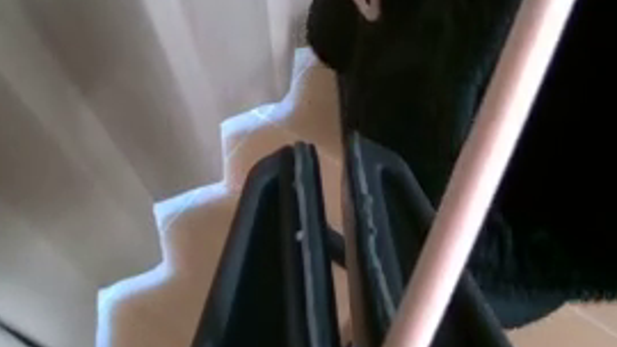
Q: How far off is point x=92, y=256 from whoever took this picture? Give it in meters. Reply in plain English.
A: Seen from the camera, point x=92, y=256 lies at a depth of 1.032 m.
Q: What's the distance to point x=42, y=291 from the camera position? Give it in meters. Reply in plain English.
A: The estimated depth of point x=42, y=291 from the camera is 0.964 m.
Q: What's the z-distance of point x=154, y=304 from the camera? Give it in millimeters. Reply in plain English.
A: Point x=154, y=304 sits 1210 mm from the camera.
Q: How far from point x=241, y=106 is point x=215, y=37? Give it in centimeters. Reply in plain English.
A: A straight line from point x=215, y=37 to point x=241, y=106 would be 15.4 cm long.
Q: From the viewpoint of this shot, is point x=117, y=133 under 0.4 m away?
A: no
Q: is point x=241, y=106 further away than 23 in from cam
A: yes
